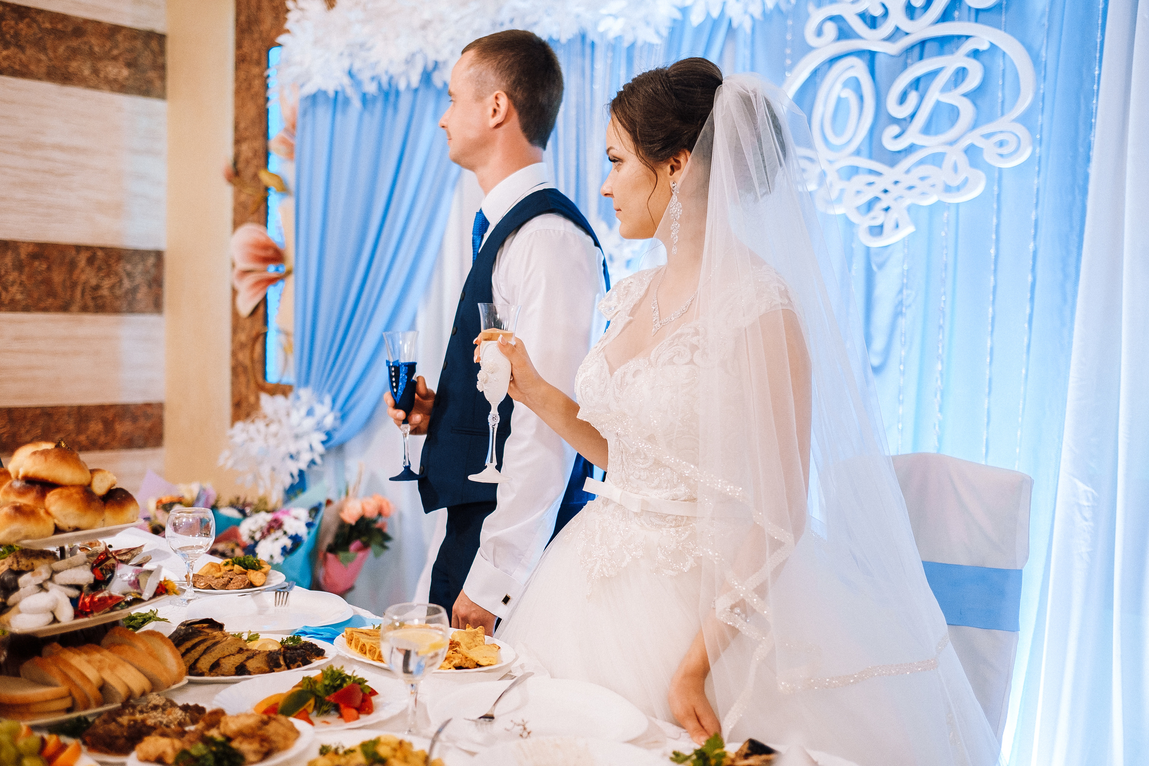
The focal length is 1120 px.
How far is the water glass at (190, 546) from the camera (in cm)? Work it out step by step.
Edge pixels: (186, 507), (186, 606)
Physical size ≈ 17.8 cm
Size in pixels = 606 − 507 = 99 px
Depth = focal length × physical size / size in pixels = 1120 × 17.8 / 99 = 201.4 cm
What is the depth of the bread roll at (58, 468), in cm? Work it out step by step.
Edge pixels: (21, 464), (90, 474)
Physical size ≈ 9.2 cm
Size in pixels = √((90 − 21)² + (474 − 464)²) = 70 px
Depth = focal length × physical size / size in pixels = 1120 × 9.2 / 70 = 147.2 cm
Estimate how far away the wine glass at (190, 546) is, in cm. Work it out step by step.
Edge pixels: (186, 507), (186, 606)
Physical size ≈ 17.8 cm
Size in pixels = 606 − 507 = 99 px
Depth = focal length × physical size / size in pixels = 1120 × 17.8 / 99 = 201.4 cm
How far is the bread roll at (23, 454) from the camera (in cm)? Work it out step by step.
Edge pixels: (11, 477), (52, 441)
Physical size ≈ 7.4 cm
Size in pixels = √((52 − 11)² + (477 − 441)²) = 55 px
Depth = focal length × physical size / size in pixels = 1120 × 7.4 / 55 = 150.7 cm
